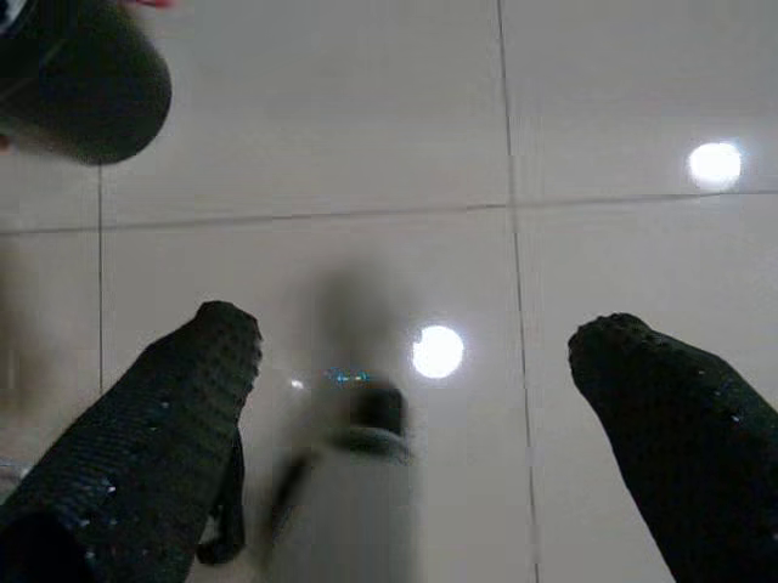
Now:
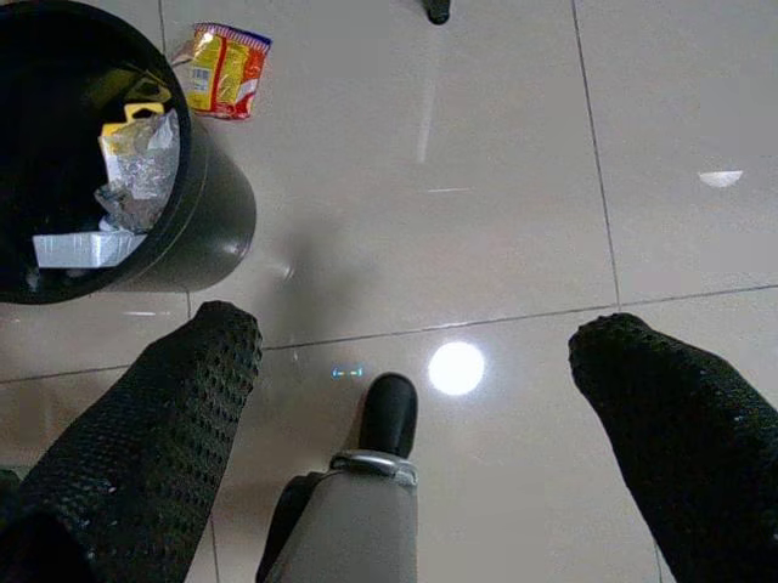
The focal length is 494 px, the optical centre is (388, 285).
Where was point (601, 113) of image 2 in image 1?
[509, 25]
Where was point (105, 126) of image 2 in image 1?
out of view
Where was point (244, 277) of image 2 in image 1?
[159, 155]
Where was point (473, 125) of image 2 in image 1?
[387, 29]
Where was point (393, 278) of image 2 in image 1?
[298, 166]
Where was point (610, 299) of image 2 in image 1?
[504, 199]
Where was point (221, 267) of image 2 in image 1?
[130, 135]
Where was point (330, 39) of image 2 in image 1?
out of view
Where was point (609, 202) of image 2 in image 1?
[510, 109]
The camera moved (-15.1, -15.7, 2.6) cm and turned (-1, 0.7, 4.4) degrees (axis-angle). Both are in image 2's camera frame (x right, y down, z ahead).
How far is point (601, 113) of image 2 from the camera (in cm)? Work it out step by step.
Match in image 1: (509, 25)
Lens distortion: small
Without the rotation = (509, 25) rotated by (1, -0.7, -4.4) degrees = (483, 6)
Shift in x = 483 − 601 = -118 px
Pixels from centre = 483 − 388 = 95 px
Depth = (focal length × move right − pixels from centre × move ahead) ÷ shift = (494 × (-15.1) − 95 × 2.6) ÷ (-118) = (-7459.4 − 247) ÷ (-118) = -7706.4 ÷ (-118) = 65.3 cm
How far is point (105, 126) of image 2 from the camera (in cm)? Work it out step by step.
Match in image 1: out of view, so can't triangulate
Depth ≈ 55.9 cm
